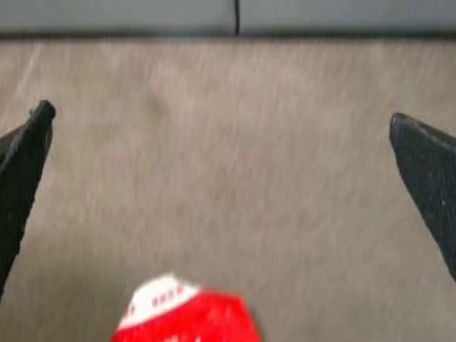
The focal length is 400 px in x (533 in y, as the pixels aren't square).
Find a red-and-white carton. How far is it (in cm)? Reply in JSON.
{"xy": [185, 336], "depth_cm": 35.5}
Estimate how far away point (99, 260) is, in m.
0.464
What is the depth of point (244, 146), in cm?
53.4
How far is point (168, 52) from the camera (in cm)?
67.3
